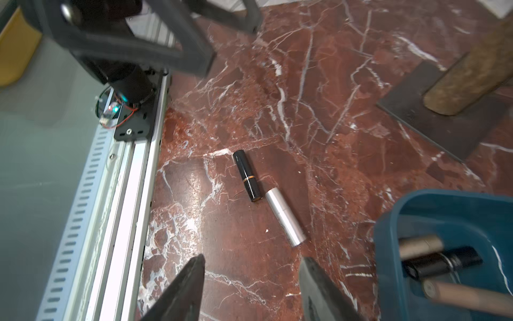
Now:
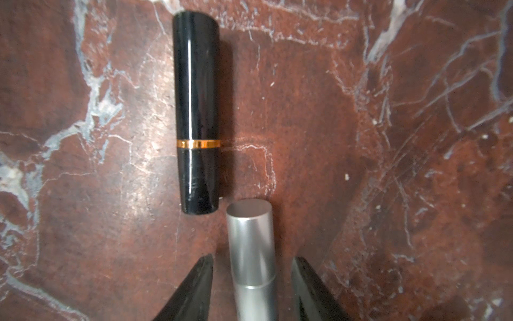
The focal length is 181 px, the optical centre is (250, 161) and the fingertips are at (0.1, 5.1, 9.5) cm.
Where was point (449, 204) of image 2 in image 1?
[338, 164]
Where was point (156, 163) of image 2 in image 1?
[237, 196]
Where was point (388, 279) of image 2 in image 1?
[339, 200]
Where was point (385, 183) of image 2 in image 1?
[313, 168]
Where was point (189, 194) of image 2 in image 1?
[251, 192]
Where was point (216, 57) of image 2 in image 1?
[246, 156]
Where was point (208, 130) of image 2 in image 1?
[250, 173]
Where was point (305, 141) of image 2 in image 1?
[280, 168]
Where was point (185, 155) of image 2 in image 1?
[246, 182]
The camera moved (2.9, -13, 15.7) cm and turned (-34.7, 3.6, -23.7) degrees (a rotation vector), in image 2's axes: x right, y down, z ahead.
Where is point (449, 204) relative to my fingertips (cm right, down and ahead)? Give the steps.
In image 1: (338, 164)
Lens distortion: small
With the camera's turn undone = (338, 164) rotated by (34.7, -3.6, 23.7) degrees = (349, 86)
Parallax in y = 86 - 204 = -118 px
Pixels from centre = 86 - 161 = -75 px
Depth = (focal length · move down - pixels from centre · move ahead) / parallax = (181 · (-13) - (-75) · 15.7) / (-118) = (-2353 - (-1177.5)) / (-118) = -1175.5 / (-118) = 10.0 cm
Right of the camera ≈ 11.0 cm
Down from the camera ≈ 2.2 cm
From the fingertips = (right, down, depth) - fingertips = (11.0, 2.2, 10.0) - (0.1, 5.1, 9.5) = (10.9, -2.9, 0.5) cm
Between the fingers? no
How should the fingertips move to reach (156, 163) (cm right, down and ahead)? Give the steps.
In image 1: (237, 196)
Lens distortion: small, but non-square pixels can throw off triangulation
Estimated depth ≈ 9.7 cm
Right of the camera = (x - centre x) · depth / focal length = (156 - 250) · 9.7 / 181 = -5.0 cm
Down from the camera = (y - centre y) · depth / focal length = (163 - 161) · 9.7 / 181 = 0.1 cm
From the fingertips = (right, down, depth) - fingertips = (-5.0, 0.1, 9.7) - (0.1, 5.1, 9.5) = (-5.1, -5.0, 0.2) cm
Between the fingers? no
